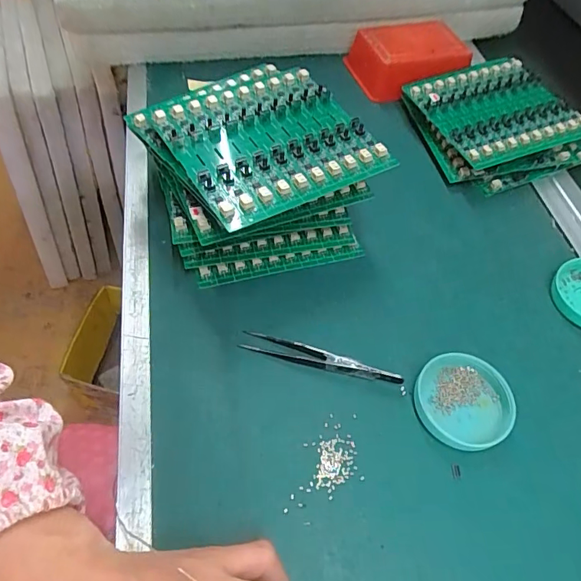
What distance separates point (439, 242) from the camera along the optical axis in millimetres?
410

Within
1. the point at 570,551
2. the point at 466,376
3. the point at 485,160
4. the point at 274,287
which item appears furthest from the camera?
the point at 485,160

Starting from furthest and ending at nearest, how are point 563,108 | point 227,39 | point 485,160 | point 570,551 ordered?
point 227,39 > point 563,108 > point 485,160 > point 570,551

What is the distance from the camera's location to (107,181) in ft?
3.288

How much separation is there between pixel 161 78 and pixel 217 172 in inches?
10.87

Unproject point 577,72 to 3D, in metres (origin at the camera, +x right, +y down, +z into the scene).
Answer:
(0.424, -0.323, 0.676)

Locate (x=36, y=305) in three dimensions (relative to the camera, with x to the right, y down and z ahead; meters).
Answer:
(-0.668, 0.040, 1.198)

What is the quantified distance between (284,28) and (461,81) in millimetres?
230

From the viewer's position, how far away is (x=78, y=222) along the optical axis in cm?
106.0

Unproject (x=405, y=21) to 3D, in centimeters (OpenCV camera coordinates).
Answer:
(14.7, -34.3, 58.2)

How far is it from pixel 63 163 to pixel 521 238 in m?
0.867

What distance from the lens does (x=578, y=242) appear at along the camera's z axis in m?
0.417

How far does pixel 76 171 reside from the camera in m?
0.950

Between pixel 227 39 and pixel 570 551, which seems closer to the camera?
pixel 570 551

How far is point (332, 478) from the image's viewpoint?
285 millimetres

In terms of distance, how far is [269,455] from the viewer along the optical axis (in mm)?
291

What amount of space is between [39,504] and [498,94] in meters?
0.537

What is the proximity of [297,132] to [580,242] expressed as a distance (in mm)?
279

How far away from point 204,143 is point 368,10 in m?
0.343

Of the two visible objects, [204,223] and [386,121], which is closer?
[204,223]

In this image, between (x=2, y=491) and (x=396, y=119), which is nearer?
(x=2, y=491)

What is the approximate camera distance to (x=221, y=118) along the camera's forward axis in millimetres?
341

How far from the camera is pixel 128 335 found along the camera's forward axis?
0.327 meters
